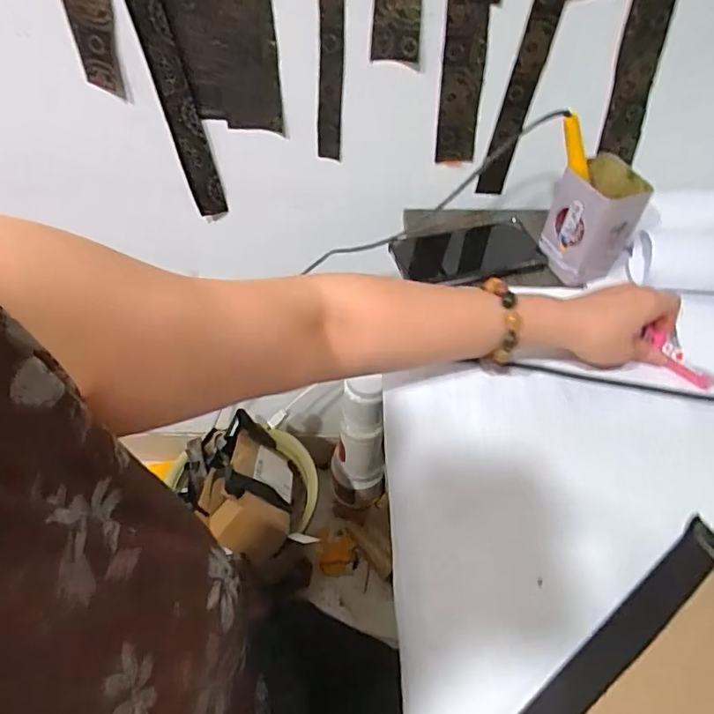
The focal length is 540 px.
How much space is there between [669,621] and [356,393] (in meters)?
0.569

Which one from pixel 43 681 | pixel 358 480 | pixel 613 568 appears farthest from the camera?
pixel 358 480

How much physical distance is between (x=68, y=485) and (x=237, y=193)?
0.544 m

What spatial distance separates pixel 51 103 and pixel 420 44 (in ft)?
1.370

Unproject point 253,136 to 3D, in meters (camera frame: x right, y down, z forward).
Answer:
(-0.119, -0.254, 0.622)

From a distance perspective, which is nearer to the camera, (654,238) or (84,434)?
(84,434)

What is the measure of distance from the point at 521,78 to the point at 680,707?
56.3cm

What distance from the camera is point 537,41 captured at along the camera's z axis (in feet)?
1.756

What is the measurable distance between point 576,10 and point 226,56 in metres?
0.341

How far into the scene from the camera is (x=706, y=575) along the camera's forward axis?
1.317 ft

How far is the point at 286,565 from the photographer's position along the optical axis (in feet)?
3.674

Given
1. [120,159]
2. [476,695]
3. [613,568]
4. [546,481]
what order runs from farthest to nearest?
[120,159] → [546,481] → [613,568] → [476,695]

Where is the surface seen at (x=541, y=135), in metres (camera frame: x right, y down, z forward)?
(0.208, -0.249, 0.608)

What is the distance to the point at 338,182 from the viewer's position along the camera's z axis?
66.6 centimetres

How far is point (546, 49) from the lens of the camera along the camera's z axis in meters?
0.540

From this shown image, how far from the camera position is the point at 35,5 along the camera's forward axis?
54.3 centimetres

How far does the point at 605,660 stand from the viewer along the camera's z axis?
371mm

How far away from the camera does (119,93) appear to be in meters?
0.585

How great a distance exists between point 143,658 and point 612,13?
612 millimetres

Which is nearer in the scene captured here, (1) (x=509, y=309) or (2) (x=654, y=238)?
(1) (x=509, y=309)

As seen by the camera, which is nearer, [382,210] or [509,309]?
[509,309]

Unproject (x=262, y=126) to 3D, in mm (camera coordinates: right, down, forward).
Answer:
(-107, -260, 610)

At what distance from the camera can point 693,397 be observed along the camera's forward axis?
506 millimetres
